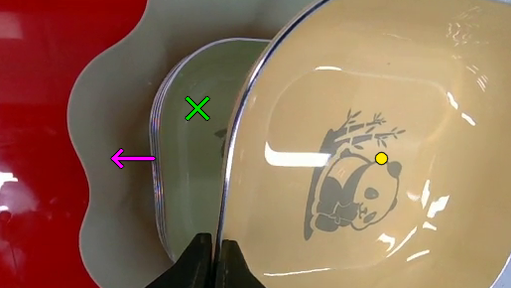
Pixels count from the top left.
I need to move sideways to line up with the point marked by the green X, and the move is 1.4 cm to the left.
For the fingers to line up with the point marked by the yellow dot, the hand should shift 7.1 cm to the right.
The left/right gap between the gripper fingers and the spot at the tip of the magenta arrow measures 4.9 cm to the left.
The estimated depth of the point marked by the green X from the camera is 22.0 cm.
